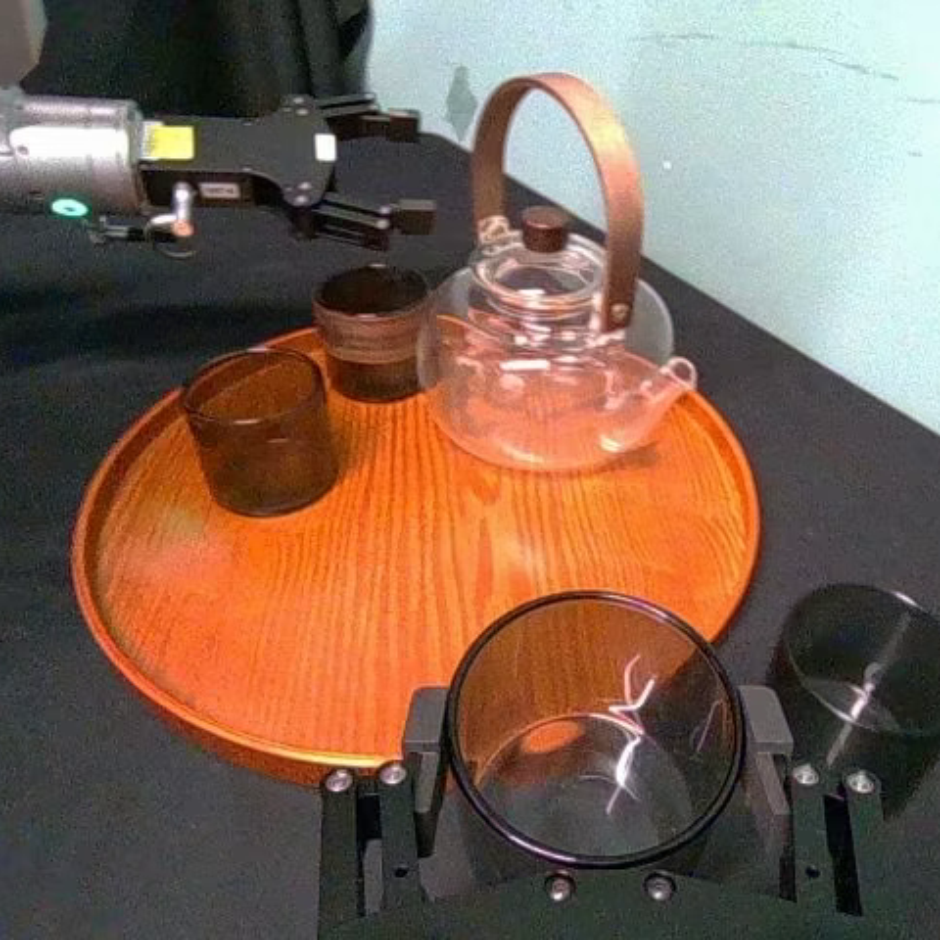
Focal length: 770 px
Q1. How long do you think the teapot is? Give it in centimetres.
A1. Along its longest axis, the teapot measures 19 centimeters.

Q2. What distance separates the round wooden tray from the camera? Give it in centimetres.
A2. The round wooden tray is at a depth of 33 centimeters.

